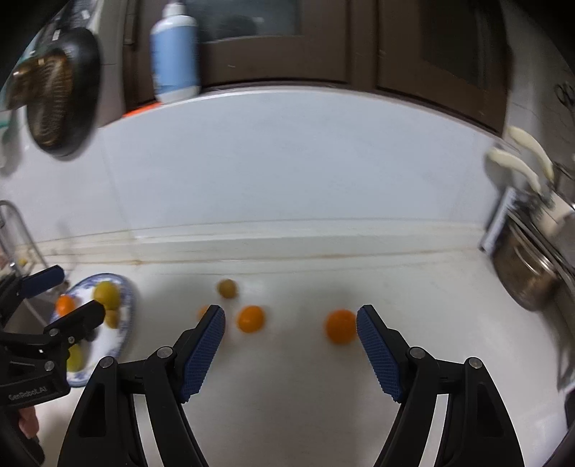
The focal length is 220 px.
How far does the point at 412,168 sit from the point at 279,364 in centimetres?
31.1

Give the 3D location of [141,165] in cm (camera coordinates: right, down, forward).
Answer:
(-20.7, -11.4, 24.1)

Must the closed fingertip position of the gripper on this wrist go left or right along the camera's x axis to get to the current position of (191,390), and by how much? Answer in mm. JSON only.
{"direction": "left", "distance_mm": 38}

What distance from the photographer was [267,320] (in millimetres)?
260

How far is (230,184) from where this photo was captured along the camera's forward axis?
277mm

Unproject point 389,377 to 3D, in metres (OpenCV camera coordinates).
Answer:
(0.038, 0.050, 0.068)

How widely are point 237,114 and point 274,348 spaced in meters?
0.27

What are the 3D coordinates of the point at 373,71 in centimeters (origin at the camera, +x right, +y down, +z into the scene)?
(12.2, -26.0, 23.3)

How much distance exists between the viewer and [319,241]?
1.076ft

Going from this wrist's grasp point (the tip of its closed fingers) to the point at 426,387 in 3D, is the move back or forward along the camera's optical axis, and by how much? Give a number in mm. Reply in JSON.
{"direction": "back", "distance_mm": 78}

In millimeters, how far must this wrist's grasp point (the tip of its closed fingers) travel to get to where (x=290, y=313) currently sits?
148

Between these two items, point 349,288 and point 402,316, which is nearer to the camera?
point 402,316

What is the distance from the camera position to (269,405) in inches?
7.01

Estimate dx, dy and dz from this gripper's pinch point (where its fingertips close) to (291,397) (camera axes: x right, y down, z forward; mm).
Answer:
(0, 115, 56)

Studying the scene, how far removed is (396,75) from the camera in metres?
0.23

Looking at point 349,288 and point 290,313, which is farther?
point 349,288

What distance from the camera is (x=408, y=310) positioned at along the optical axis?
0.875 feet

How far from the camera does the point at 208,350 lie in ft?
0.28

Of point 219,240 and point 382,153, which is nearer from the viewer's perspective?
point 382,153

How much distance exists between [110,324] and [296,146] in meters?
0.34

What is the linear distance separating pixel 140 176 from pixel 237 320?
24.0cm

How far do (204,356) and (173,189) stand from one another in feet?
0.86

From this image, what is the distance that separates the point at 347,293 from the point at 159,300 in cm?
26.9

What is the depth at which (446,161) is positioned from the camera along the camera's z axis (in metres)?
0.26

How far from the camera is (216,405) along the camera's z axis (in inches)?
6.81
